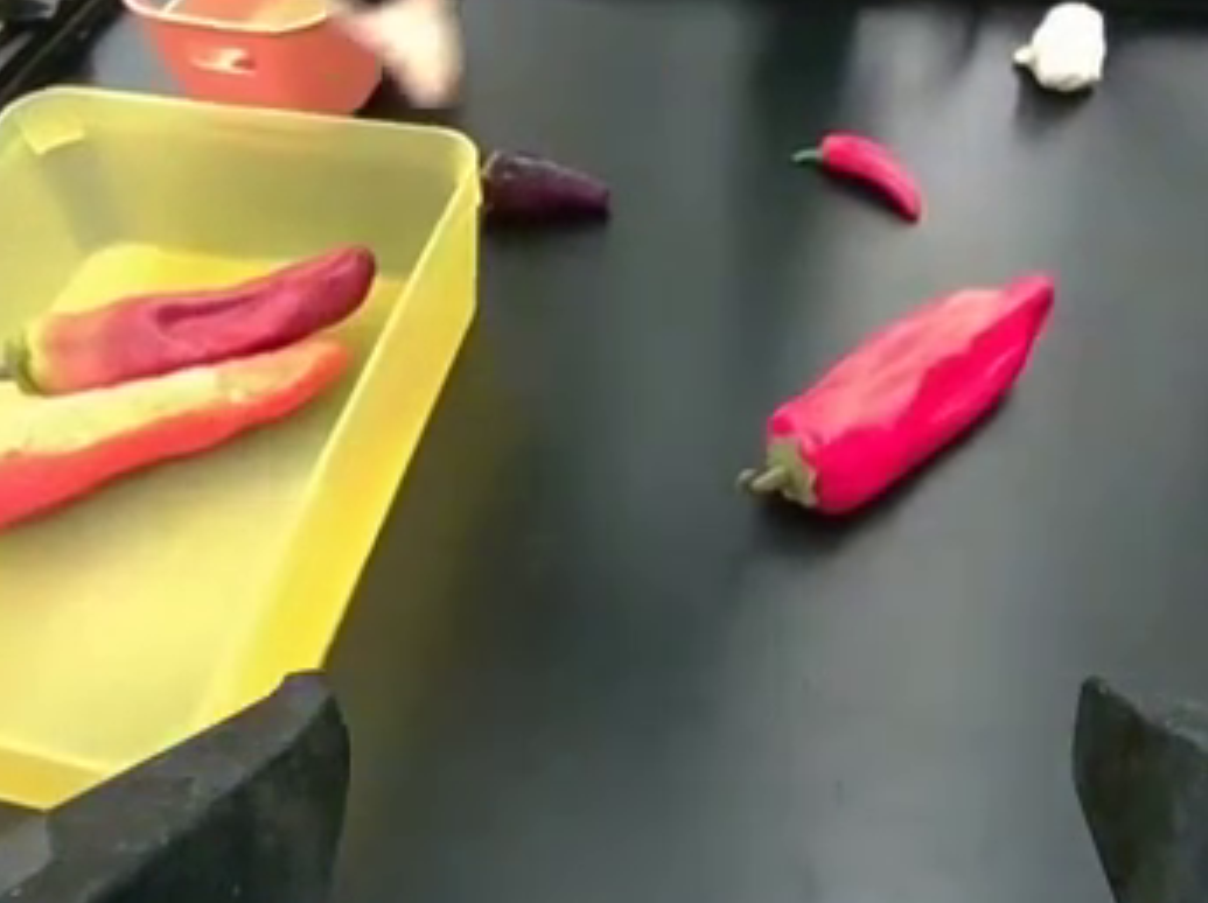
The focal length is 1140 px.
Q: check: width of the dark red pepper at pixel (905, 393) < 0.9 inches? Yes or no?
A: No.
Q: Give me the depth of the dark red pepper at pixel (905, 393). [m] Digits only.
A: 0.372
